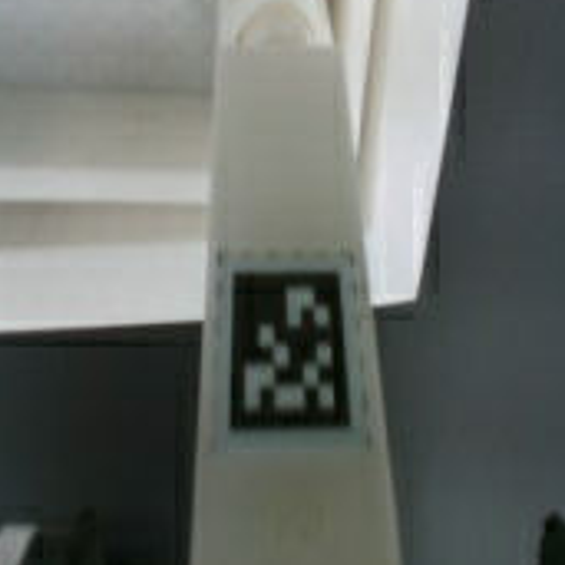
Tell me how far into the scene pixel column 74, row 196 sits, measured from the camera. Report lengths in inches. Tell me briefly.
The z-distance from the camera to pixel column 74, row 196 is 6.2 in.
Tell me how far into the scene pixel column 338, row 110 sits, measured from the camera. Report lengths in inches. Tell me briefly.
The z-distance from the camera to pixel column 338, row 110 is 4.7 in.
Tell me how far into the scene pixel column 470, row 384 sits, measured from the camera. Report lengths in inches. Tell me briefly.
The z-distance from the camera to pixel column 470, row 384 is 9.8 in.
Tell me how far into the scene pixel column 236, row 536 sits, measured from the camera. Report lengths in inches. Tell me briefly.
The z-distance from the camera to pixel column 236, row 536 is 3.1 in.
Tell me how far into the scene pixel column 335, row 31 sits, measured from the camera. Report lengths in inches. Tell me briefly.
The z-distance from the camera to pixel column 335, row 31 is 6.2 in.
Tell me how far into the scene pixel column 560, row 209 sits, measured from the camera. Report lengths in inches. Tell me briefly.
The z-distance from the camera to pixel column 560, row 209 is 8.3 in.
